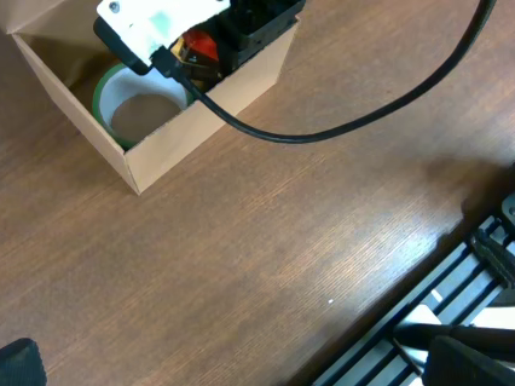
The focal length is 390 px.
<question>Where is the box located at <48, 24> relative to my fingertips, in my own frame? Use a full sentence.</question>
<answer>Measured from the fingertips in the gripper frame, the box located at <48, 24> lies 158mm left, 74mm up and 291mm forward.</answer>
